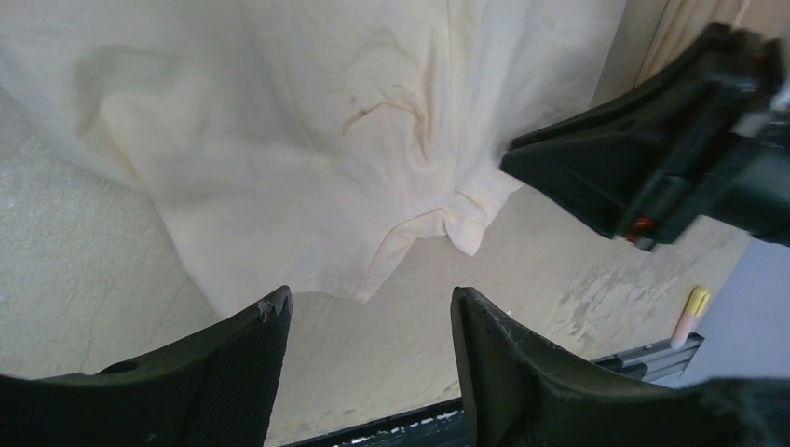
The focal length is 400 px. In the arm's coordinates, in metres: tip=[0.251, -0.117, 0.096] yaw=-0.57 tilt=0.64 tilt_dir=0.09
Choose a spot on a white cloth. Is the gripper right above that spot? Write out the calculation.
White cloth: pixel (308, 121)
Going straight down, the gripper lands at: (303, 211)
Gap right in the image ≈ 0.007 m
Gap up in the image ≈ 0.047 m
Image right, in the arm's axes = (cos(yaw), sin(yaw)) = (cos(-0.57), sin(-0.57)) = (0.842, -0.540)
Image up, in the arm's axes = (-sin(yaw), cos(yaw)) = (0.540, 0.842)
Move = gap right · image right + gap up · image up = 0.007 · (0.842, -0.540) + 0.047 · (0.540, 0.842) = (0.031, 0.036) m
Goal = tip + move = (0.251, -0.117) + (0.031, 0.036) = (0.282, -0.081) m
Distance to move = √(0.031² + 0.036²) = 0.048 m
Lined up (within 0.02 m)? 0.048 ≥ 0.02, so no
